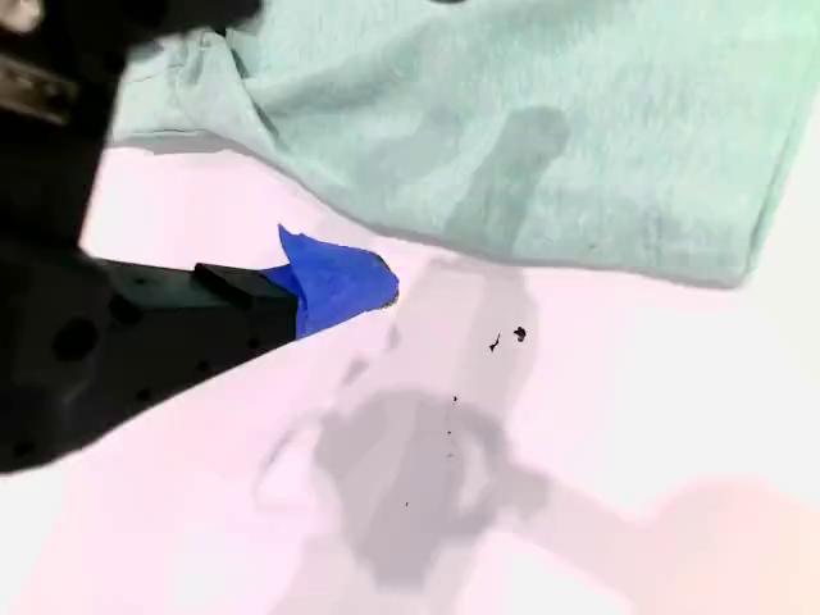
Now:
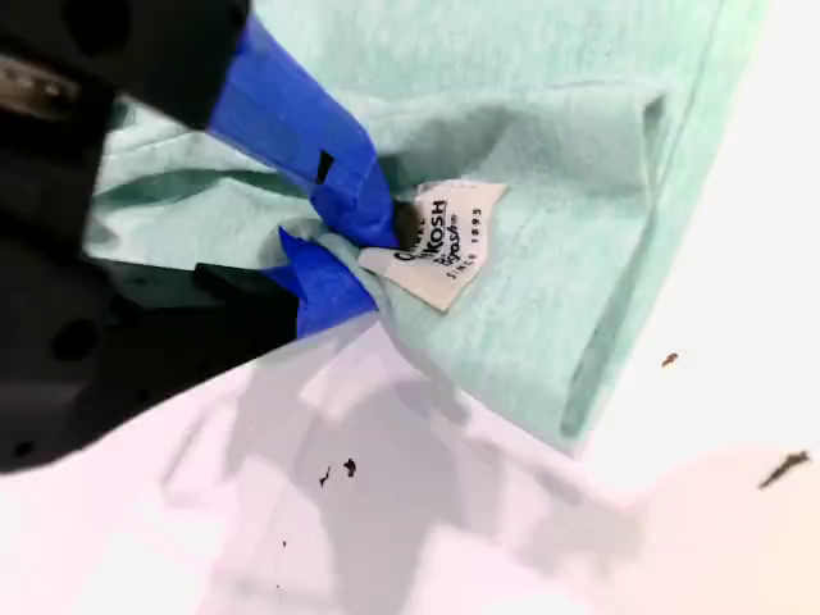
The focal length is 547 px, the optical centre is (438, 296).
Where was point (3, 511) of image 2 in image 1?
[200, 416]
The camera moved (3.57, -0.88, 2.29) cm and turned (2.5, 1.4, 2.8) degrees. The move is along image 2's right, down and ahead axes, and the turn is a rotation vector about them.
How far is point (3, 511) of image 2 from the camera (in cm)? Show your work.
Match in image 1: (200, 416)
Lens distortion: too large to triangulate
Estimated depth ≈ 14.4 cm
